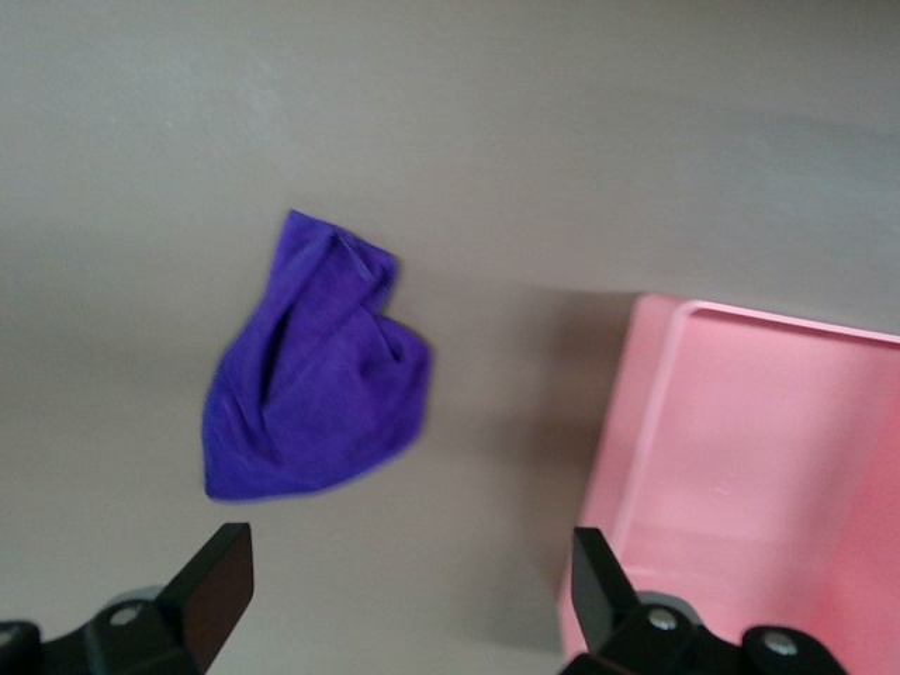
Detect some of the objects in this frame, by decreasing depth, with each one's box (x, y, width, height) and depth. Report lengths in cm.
pink plastic bin: [579, 295, 321, 380], 45.5 cm
purple cloth: [202, 212, 228, 289], 41.6 cm

